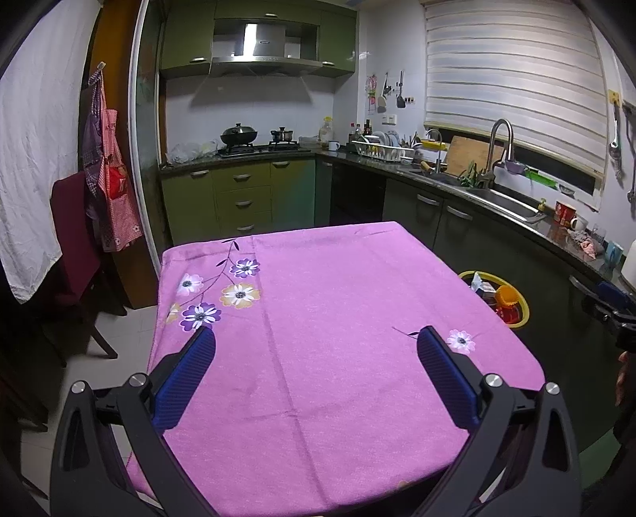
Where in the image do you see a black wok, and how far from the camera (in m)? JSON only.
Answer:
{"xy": [238, 135], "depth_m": 1.731}

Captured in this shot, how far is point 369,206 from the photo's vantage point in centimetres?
147.4

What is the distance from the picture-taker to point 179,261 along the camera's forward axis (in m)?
0.491

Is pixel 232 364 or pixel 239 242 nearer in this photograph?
pixel 232 364

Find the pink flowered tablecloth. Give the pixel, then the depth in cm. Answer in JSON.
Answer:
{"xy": [326, 318], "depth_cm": 37.9}

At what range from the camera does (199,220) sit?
1756 millimetres

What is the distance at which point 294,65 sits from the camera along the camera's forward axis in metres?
1.555

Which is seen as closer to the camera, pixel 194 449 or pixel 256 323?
pixel 194 449

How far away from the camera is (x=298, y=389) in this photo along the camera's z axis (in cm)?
26.7

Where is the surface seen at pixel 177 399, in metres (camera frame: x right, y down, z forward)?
(-0.052, 0.052, 0.071)

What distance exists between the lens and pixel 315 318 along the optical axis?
1.241 feet

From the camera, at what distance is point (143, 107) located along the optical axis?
1003 mm

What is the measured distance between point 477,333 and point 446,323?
0.204 ft

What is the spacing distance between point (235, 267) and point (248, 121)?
80.57 inches

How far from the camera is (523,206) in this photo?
88.2 cm

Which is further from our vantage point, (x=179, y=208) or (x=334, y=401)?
(x=179, y=208)

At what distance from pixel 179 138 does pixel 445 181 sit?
2.150 meters

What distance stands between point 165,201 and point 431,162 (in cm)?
194.6

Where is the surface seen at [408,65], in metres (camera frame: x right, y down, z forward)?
(0.738, -1.550, 1.371)
